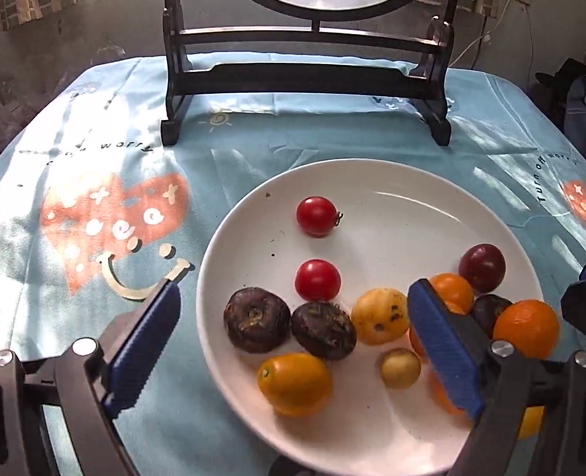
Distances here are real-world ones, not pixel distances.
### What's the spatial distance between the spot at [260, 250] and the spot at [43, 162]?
Approx. 28.3cm

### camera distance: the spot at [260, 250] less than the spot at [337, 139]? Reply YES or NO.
YES

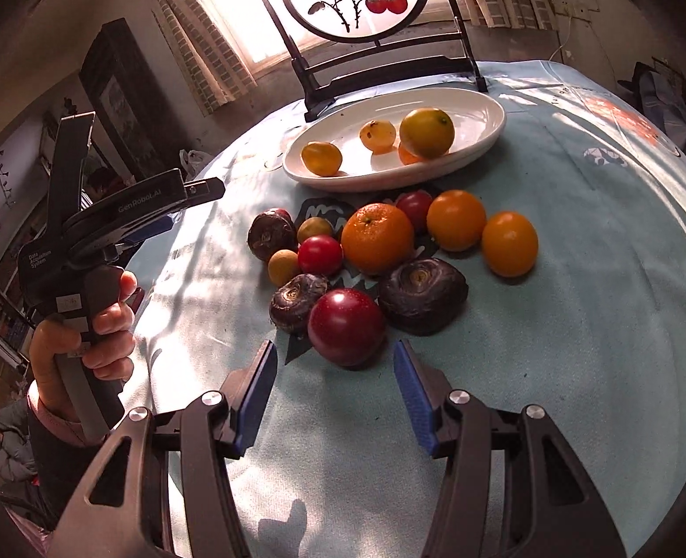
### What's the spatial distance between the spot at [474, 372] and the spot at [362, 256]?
Approx. 8.9cm

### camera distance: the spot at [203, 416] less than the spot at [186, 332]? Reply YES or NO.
YES

